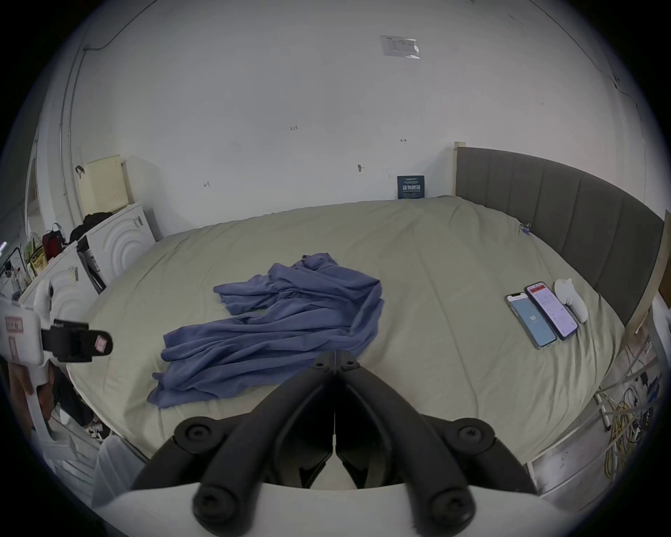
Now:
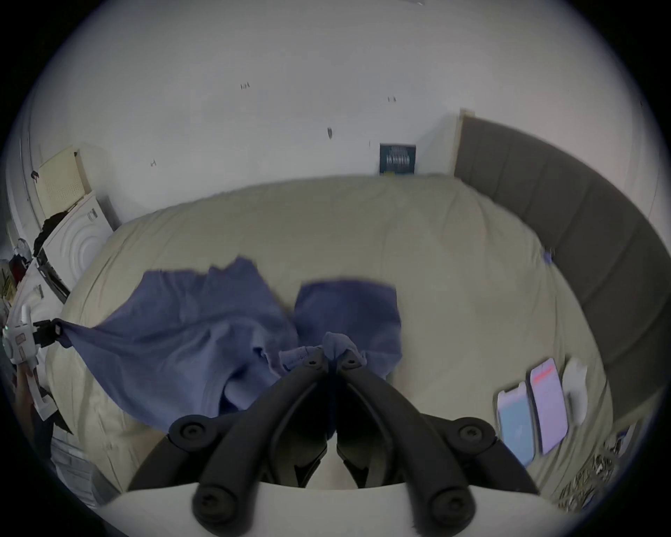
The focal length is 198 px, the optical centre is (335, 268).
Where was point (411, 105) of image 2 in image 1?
[417, 143]
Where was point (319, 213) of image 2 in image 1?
[363, 220]
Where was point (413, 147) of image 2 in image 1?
[422, 176]
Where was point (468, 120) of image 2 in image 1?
[460, 149]
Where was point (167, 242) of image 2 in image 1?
[236, 240]
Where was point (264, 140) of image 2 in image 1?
[307, 173]
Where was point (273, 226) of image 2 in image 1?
[332, 227]
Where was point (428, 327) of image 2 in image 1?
[450, 264]
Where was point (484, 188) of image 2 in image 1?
[477, 199]
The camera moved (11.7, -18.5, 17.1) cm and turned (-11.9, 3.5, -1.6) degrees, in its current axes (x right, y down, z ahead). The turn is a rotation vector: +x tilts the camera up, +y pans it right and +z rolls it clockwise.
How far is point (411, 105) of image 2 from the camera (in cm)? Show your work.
Same point in image 1: (417, 143)
Lens distortion: too large to triangulate
Depth ≈ 63.8 cm
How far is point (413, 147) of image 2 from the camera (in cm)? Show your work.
Same point in image 1: (422, 176)
Lens distortion: too large to triangulate
Depth ≈ 78.2 cm
